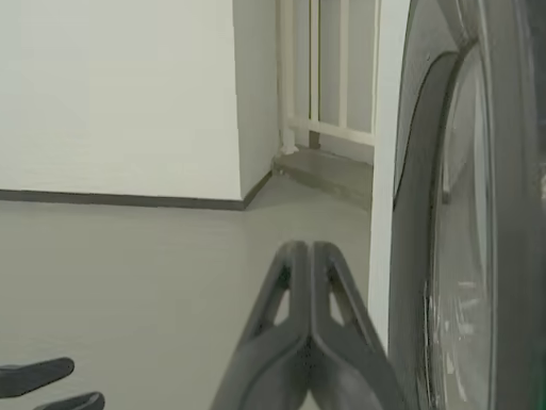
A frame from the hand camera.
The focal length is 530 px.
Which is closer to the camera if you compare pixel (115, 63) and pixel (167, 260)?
Pixel (167, 260)
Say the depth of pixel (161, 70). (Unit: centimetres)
~159 centimeters
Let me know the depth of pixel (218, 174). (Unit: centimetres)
~170 centimeters
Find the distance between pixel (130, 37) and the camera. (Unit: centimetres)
~157 centimeters
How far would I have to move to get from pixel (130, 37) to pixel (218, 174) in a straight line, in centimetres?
~50 centimeters
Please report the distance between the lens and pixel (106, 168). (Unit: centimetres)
~173 centimeters
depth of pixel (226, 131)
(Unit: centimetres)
~164 centimeters
